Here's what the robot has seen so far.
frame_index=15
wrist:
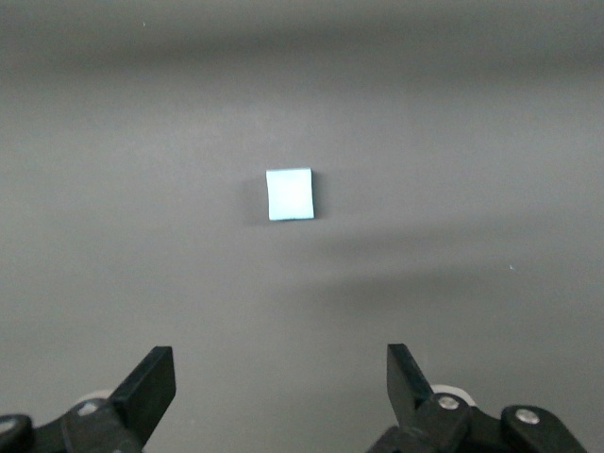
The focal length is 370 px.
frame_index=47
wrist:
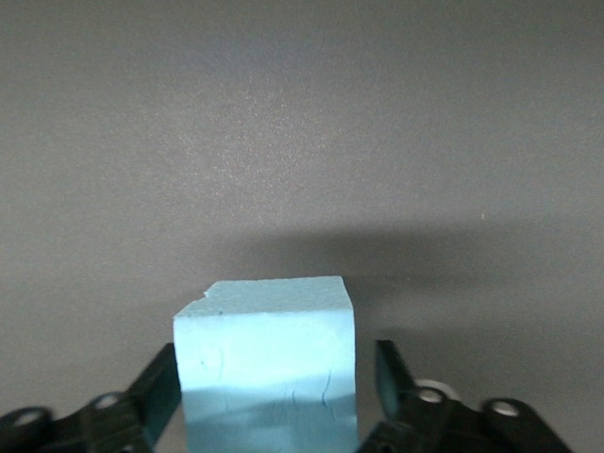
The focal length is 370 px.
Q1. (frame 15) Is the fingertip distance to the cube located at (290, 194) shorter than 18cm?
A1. no

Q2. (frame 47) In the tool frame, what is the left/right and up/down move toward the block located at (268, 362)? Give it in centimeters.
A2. 0.0 to the left, then 2.8 up

